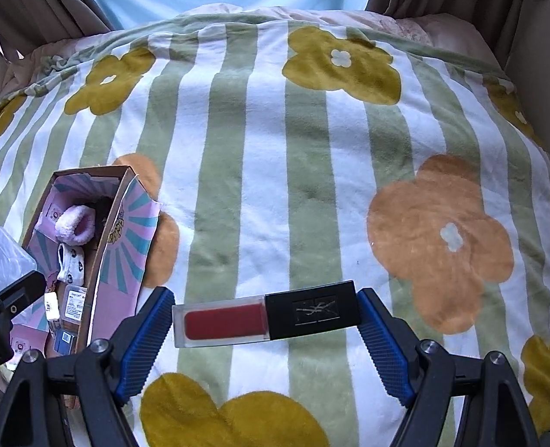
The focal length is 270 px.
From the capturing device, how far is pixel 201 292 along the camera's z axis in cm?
33.6

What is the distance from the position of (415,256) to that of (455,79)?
0.492 meters

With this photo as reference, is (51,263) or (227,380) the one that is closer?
(227,380)

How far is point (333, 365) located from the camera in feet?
0.908

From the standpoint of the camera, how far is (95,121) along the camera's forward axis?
17.42 inches

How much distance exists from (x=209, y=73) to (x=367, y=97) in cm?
31.1

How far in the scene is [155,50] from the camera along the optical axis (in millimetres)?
511

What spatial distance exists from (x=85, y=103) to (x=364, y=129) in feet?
2.001

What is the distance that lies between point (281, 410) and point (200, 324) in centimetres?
21.2

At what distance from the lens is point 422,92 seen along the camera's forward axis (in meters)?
0.407

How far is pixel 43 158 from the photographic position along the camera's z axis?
1.372 feet

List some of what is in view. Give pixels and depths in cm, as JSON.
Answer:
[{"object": "black cap", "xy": [311, 310], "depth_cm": 10.3}, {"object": "box", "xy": [105, 238], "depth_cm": 26.2}]

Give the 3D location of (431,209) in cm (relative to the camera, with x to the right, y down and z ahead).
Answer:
(24.4, -2.1, 36.0)

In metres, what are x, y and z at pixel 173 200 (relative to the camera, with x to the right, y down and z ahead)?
(-0.158, -0.036, 0.392)

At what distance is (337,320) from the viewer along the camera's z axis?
10.1 centimetres

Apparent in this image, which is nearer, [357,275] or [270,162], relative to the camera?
[357,275]

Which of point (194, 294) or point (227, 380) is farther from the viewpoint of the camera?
point (194, 294)

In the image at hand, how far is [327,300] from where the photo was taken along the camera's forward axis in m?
0.104
